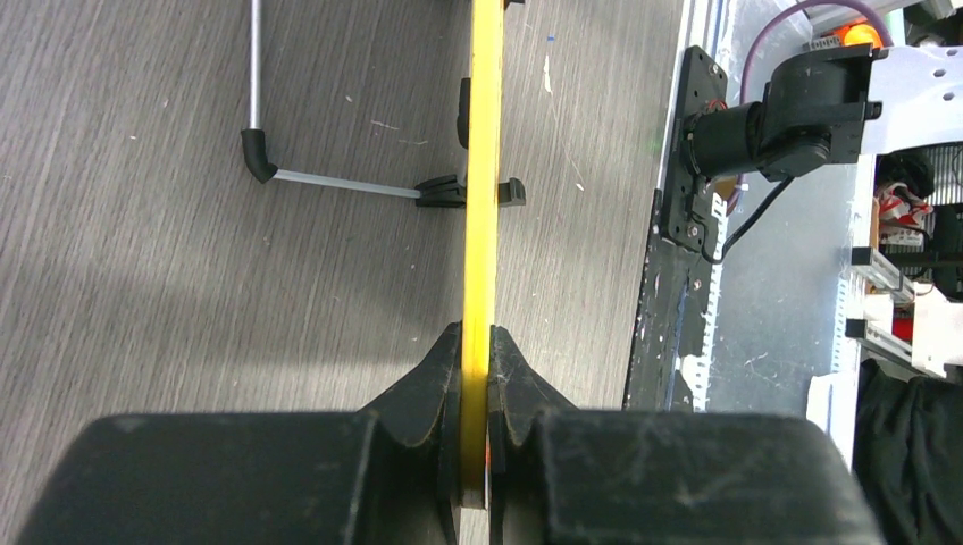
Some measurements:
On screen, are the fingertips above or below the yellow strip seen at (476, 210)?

In the frame, the fingertips are below the yellow strip seen at (476, 210).

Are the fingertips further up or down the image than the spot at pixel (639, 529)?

The fingertips are further up in the image.

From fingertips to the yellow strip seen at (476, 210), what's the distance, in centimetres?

The distance from the fingertips to the yellow strip seen at (476, 210) is 5.7 cm.

